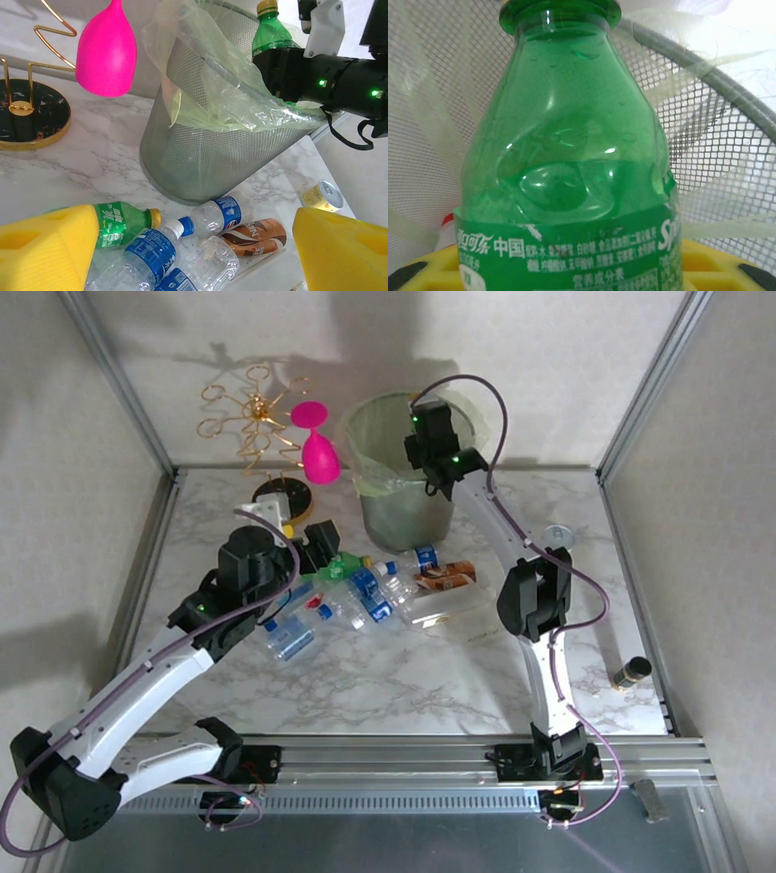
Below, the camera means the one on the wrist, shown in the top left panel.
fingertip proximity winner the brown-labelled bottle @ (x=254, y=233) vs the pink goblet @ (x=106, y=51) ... The pink goblet
